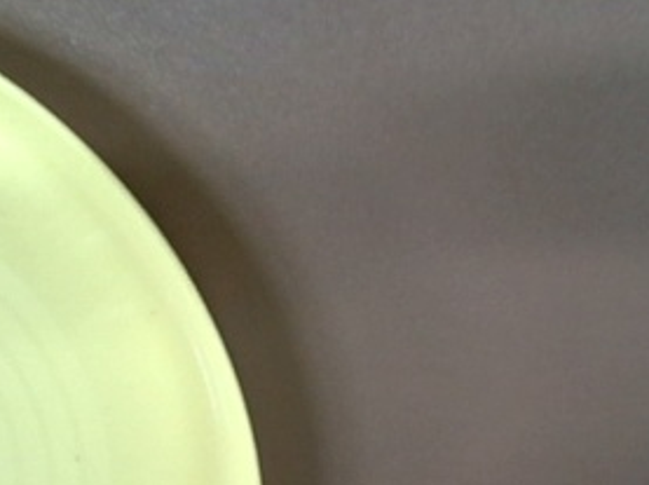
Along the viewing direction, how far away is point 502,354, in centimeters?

About 16.3 centimeters from the camera.

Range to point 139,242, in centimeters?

It's 15.4 centimeters away.

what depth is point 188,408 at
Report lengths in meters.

It's roughly 0.162 meters from the lens.

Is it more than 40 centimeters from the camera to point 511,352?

No

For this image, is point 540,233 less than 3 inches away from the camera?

No

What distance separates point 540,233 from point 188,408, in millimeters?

70 millimeters

